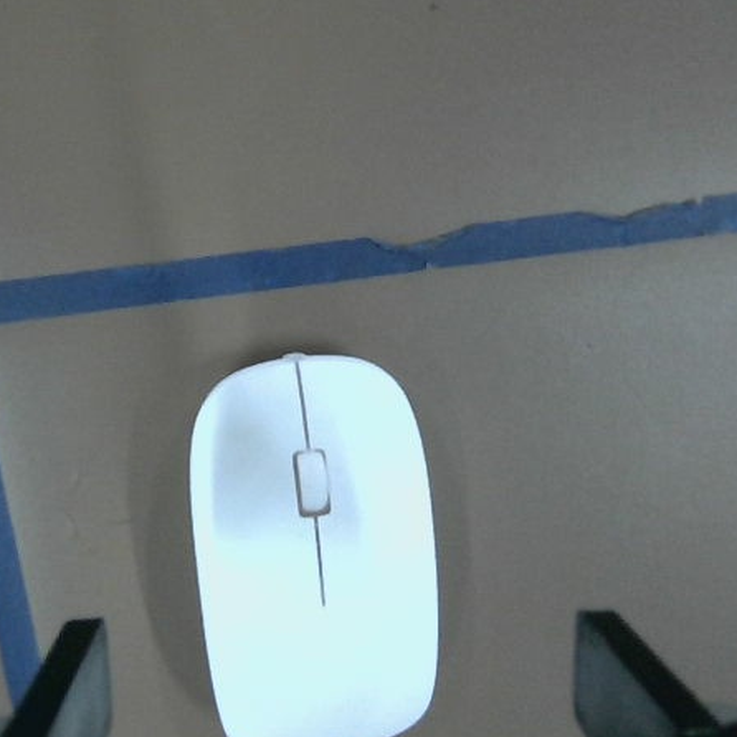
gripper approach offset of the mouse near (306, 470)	0.021 meters.
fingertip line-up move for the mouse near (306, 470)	Left by 0.006 meters / up by 0.029 meters.
